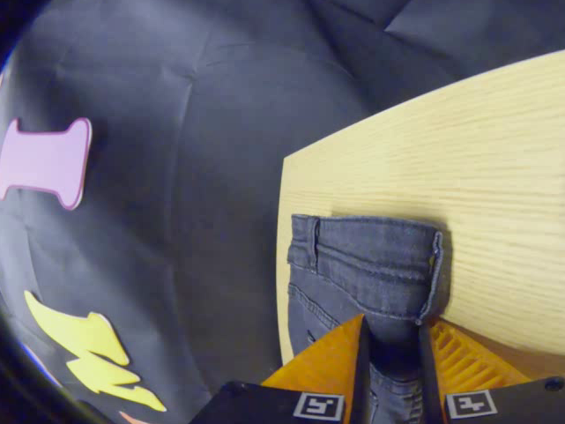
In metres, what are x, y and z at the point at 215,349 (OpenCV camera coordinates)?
(-0.157, 0.293, 0.487)

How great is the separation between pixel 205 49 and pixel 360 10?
0.372m

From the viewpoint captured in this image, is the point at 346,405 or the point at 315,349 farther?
the point at 315,349

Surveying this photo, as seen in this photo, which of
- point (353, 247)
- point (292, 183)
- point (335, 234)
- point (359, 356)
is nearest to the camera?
point (359, 356)

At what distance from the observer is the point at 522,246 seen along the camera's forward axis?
75 mm

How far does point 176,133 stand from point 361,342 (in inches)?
18.87

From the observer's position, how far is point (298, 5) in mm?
458

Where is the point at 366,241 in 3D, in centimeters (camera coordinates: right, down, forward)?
(4.4, 1.8, 14.4)

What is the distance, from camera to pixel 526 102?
7.1 centimetres

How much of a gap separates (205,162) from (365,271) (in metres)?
0.413

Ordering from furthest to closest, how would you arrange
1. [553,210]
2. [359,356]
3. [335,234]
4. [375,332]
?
[335,234] → [375,332] → [359,356] → [553,210]

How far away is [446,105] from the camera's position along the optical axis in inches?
4.65

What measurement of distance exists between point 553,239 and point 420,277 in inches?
2.44

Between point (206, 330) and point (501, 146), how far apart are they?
0.544m

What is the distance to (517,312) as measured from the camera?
7.5 cm

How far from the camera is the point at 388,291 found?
123mm

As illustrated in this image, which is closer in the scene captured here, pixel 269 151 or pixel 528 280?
pixel 528 280

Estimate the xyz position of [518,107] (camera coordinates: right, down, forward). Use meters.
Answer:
(0.090, -0.049, 0.076)

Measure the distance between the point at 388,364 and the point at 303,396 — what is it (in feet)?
0.217

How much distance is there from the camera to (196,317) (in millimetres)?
478

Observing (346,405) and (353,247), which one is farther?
(353,247)

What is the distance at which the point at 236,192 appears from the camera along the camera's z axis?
1.659ft

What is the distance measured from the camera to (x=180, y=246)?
1.557ft
